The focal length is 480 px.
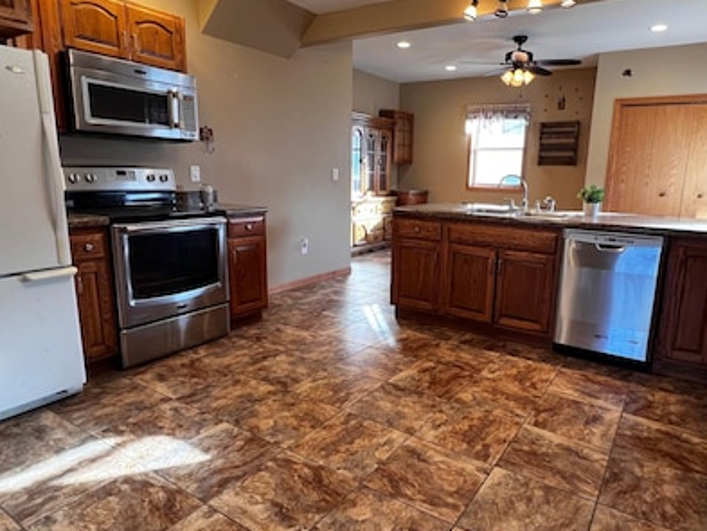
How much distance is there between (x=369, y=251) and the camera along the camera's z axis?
7022 millimetres

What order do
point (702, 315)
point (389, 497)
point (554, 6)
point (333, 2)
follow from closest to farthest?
1. point (389, 497)
2. point (702, 315)
3. point (554, 6)
4. point (333, 2)

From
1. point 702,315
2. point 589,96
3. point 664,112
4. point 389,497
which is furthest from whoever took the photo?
point 589,96

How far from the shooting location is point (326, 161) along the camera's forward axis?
5019mm

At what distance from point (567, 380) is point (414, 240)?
1.50 metres

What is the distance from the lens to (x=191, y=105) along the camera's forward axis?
3.45 metres

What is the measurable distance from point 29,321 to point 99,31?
178 cm

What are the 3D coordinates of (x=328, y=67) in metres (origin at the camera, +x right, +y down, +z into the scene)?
(-0.22, -1.98, 4.85)

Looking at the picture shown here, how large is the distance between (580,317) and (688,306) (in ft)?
1.96

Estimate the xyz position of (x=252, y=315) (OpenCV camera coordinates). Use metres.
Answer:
(-0.76, 0.40, 3.84)

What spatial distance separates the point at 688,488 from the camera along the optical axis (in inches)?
67.6

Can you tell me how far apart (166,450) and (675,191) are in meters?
5.60

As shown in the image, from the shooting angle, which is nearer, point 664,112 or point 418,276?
point 418,276

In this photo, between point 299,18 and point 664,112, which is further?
point 664,112

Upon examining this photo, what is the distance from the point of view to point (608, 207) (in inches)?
218

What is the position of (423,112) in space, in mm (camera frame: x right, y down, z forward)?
(1159, -2426, 7527)

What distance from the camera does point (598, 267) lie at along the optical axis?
9.14 ft

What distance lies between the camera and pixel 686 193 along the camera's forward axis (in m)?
5.04

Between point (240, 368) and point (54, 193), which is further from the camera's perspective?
point (240, 368)

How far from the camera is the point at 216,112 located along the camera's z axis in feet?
12.9

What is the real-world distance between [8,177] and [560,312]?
3.01 m

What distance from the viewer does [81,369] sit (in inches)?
103

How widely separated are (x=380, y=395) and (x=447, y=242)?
1356mm
